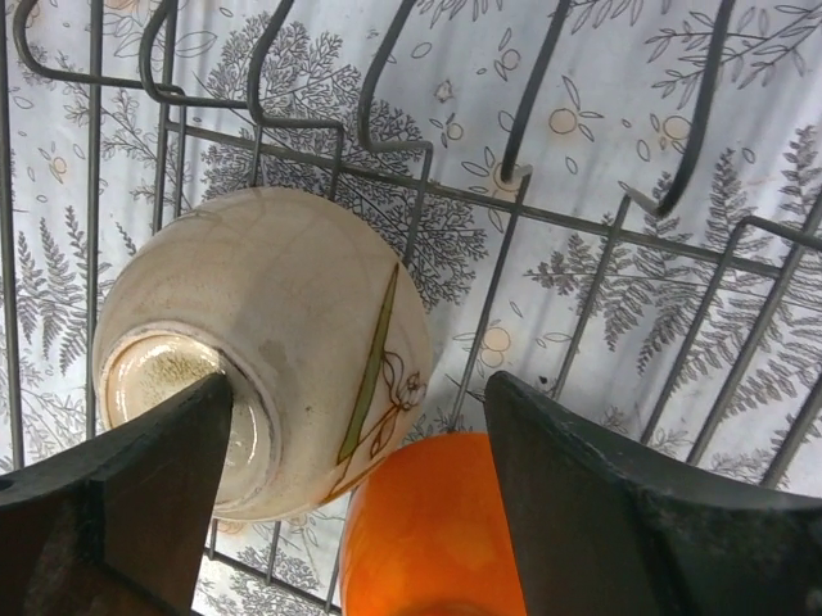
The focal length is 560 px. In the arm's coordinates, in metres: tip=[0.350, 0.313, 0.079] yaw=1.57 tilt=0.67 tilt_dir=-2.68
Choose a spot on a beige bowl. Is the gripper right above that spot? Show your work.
Beige bowl: pixel (299, 309)
Going straight down, the gripper lands at: (367, 371)
Offset right in the image ≈ -0.017 m
Offset up in the image ≈ 0.018 m
Image right, in the arm's axes = (cos(yaw), sin(yaw)) = (cos(1.57), sin(1.57)) = (0.001, 1.000)
Image up, in the arm's axes = (-sin(yaw), cos(yaw)) = (-1.000, 0.001)
Move = offset right * image right + offset up * image up = -0.017 * (0.001, 1.000) + 0.018 * (-1.000, 0.001) = (-0.018, -0.017) m
Goal = tip + move = (0.350, 0.313) + (-0.018, -0.017) = (0.332, 0.296) m
Length of the move = sqrt((-0.018)^2 + (-0.017)^2) = 0.025 m
Lined up (within 0.02 m)? 0.025 >= 0.02, so no
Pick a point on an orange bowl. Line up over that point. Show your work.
Orange bowl: pixel (434, 526)
Going straight down, the gripper lands at: (367, 371)
Offset right in the image ≈ 0.017 m
Offset up in the image ≈ -0.058 m
Image right, in the arm's axes = (cos(yaw), sin(yaw)) = (cos(1.57), sin(1.57)) = (0.001, 1.000)
Image up, in the arm's axes = (-sin(yaw), cos(yaw)) = (-1.000, 0.001)
Move = offset right * image right + offset up * image up = 0.017 * (0.001, 1.000) + (-0.058) * (-1.000, 0.001) = (0.058, 0.017) m
Goal = tip + move = (0.350, 0.313) + (0.058, 0.017) = (0.408, 0.330) m
Length of the move = sqrt(0.058^2 + 0.017^2) = 0.060 m
Already lined up (within 0.02 m)? 0.060 >= 0.02, so no
